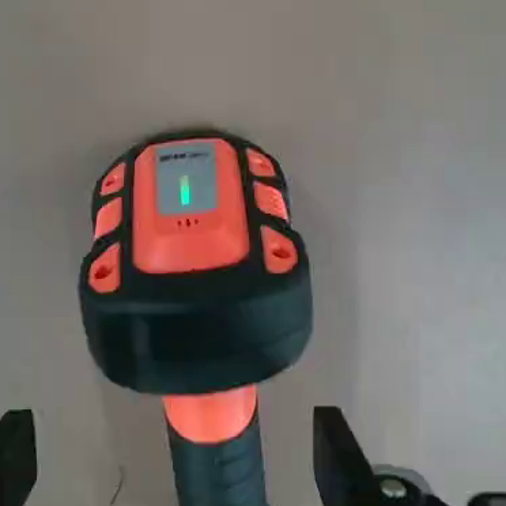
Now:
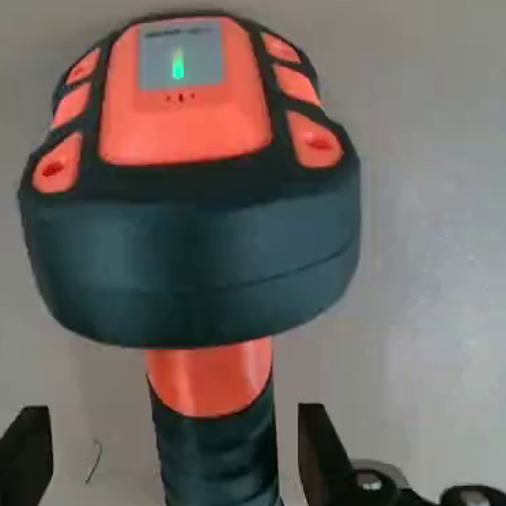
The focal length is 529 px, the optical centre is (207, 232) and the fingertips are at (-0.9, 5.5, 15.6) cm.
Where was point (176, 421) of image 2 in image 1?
[188, 447]
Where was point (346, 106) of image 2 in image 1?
[314, 197]
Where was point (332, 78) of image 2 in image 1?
[303, 175]
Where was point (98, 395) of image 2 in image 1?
[121, 430]
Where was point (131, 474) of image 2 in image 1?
[148, 496]
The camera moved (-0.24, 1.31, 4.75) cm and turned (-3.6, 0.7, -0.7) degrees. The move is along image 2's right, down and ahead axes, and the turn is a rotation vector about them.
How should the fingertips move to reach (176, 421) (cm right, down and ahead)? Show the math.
Match in image 1: (188, 447)
Lens distortion: small
Without the rotation = (188, 447) rotated by (3.6, -0.7, 0.7) degrees = (180, 409)
Shift in y = 409 − 421 = -12 px
Pixels from centre = 409 − 232 = 177 px
Depth = (focal length × move down − pixels from centre × move ahead) / shift = (529 × 1.31 − 177 × 4.75) / (-12) = (692.99 − 840.75) / (-12) = -147.76 / (-12) = 12.3 cm
Right of the camera = (x − centre x) × depth / focal length = (176 − 207) × 12.3 / 529 = -0.7 cm
Down from the camera = (y − centre y) × depth / focal length = (421 − 232) × 12.3 / 529 = 4.4 cm
From the fingertips = (right, down, depth) − fingertips = (-0.7, 4.4, 12.3) − (-0.9, 5.5, 15.6) = (0.2, -1.1, -3.3) cm
Would the fingertips close on that exact spot? maybe
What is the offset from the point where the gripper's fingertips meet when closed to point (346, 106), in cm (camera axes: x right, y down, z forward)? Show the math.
Match in image 1: (314, 197)
Lens distortion: small
Without the rotation = (314, 197) rotated by (3.6, -0.7, 0.7) degrees = (309, 165)
Shift in y = 165 − 106 = 59 px
Pixels from centre = 165 − 232 = -67 px
Depth = (focal length × move down − pixels from centre × move ahead) / shift = (529 × 1.31 − (-67) × 4.75) / 59 = (692.99 − (-318.25)) / 59 = 1011.24 / 59 = 17.1 cm
Right of the camera = (x − centre x) × depth / focal length = (346 − 207) × 17.1 / 529 = 4.5 cm
Down from the camera = (y − centre y) × depth / focal length = (106 − 232) × 17.1 / 529 = -4.1 cm
From the fingertips = (right, down, depth) − fingertips = (4.5, -4.1, 17.1) − (-0.9, 5.5, 15.6) = (5.4, -9.6, 1.5) cm
Would the fingertips close on that exact spot? no
